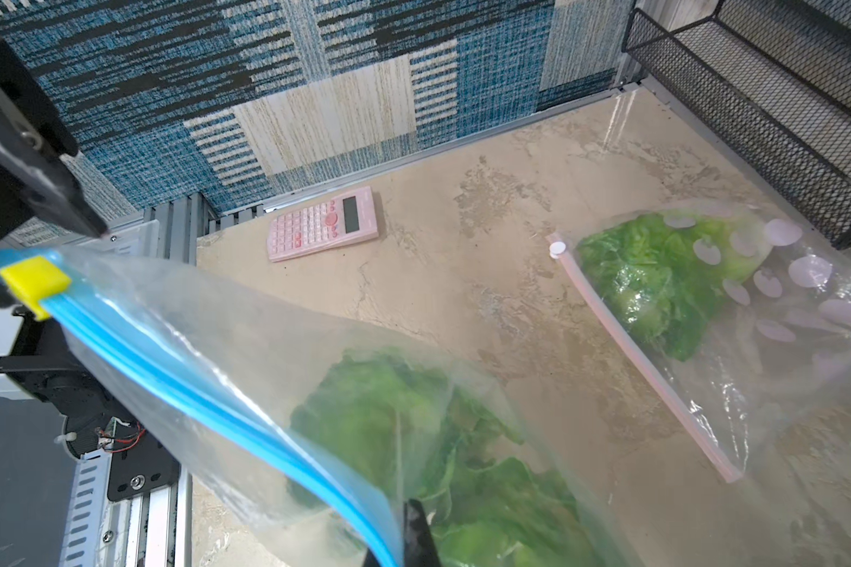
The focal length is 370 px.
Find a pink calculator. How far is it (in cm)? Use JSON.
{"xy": [338, 222], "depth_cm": 49.5}
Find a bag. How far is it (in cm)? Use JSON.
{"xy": [819, 331], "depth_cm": 28.3}
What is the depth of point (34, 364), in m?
0.289
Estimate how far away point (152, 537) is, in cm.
35.9
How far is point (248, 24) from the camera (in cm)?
43.7
